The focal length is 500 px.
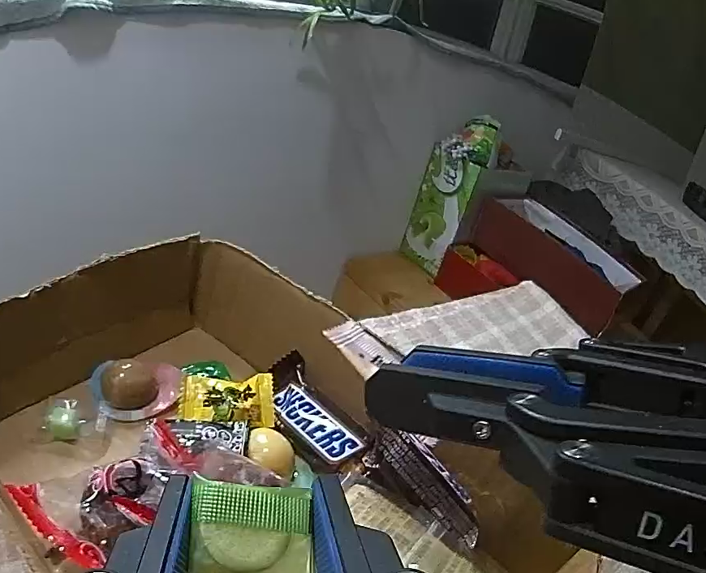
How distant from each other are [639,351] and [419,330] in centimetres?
22.2

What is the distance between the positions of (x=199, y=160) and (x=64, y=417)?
51.3cm

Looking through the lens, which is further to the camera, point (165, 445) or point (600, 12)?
point (600, 12)

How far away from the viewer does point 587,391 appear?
0.472ft

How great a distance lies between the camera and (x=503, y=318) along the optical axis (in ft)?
1.393

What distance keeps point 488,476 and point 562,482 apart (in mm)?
143

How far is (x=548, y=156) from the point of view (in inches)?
47.49

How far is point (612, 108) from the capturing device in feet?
3.687

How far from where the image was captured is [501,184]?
3.066ft

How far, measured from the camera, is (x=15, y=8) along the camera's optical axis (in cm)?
38.5

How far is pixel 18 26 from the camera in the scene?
0.400m

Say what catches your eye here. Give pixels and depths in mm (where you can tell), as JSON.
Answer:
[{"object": "open brown cardboard box", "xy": [69, 318], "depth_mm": 218}, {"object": "yellow candy wrapper", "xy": [223, 399], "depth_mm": 233}, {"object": "clear cup", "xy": [131, 382]}]

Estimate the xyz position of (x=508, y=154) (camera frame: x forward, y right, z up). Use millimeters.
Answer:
(979, 327, 277)

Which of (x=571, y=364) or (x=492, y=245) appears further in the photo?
(x=492, y=245)

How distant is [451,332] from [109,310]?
247 mm

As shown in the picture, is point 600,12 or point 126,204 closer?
point 126,204

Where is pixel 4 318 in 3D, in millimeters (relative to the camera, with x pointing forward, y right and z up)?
(184, -154, -10)

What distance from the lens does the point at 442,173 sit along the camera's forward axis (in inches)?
36.64
